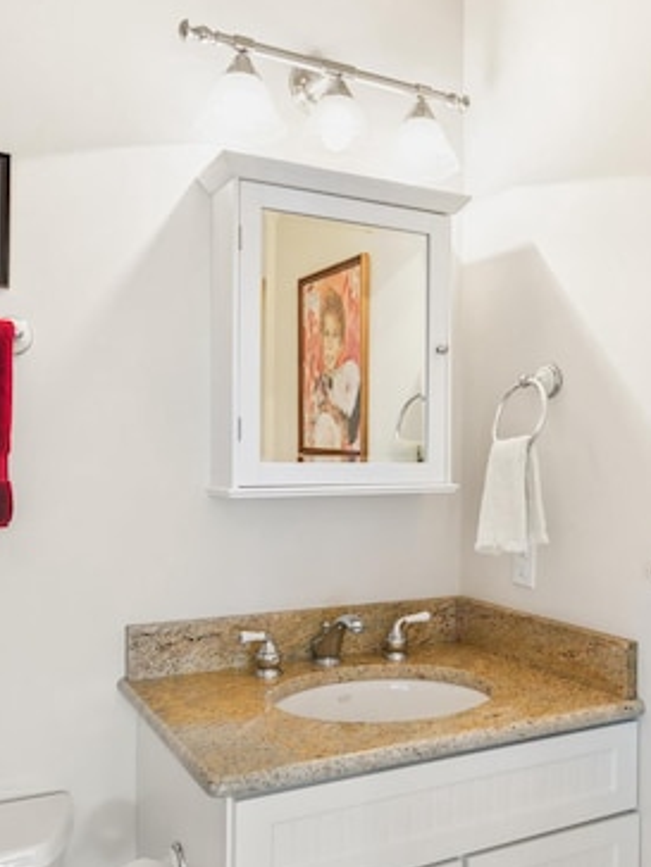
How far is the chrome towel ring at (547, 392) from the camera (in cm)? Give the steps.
Opposite edges: (557, 365), (494, 441)
Physical span ≈ 20.2 cm
Span in pixels = √((557 - 494)² + (441 - 365)²) = 99 px
Focal length ≈ 820 px
Depth = focal length · physical span / span in pixels = 820 · 20.2 / 99 = 167.3 cm
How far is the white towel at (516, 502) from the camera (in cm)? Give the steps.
Opposite edges: (498, 438), (513, 555)
Physical span ≈ 23.2 cm
Span in pixels = √((513 - 498)² + (555 - 438)²) = 118 px
Depth = focal length · physical span / span in pixels = 820 · 23.2 / 118 = 161.2 cm
